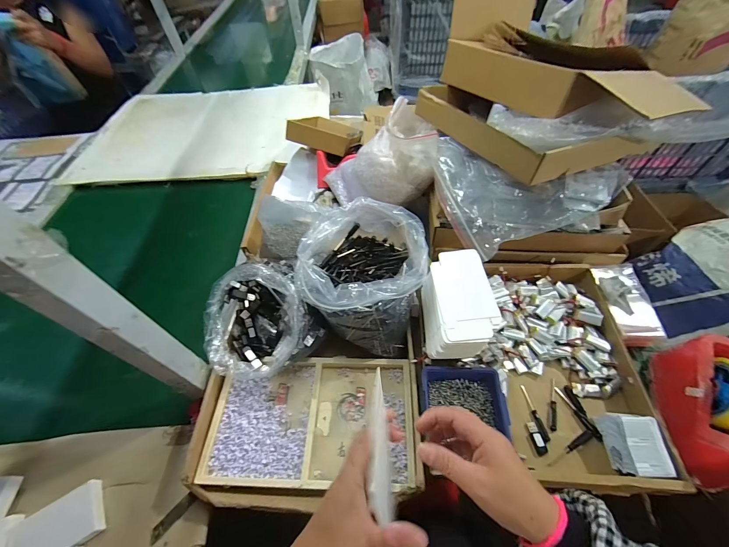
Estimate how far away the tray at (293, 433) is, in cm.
50.7
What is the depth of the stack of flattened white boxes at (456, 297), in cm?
54.1
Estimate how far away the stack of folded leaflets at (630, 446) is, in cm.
45.0
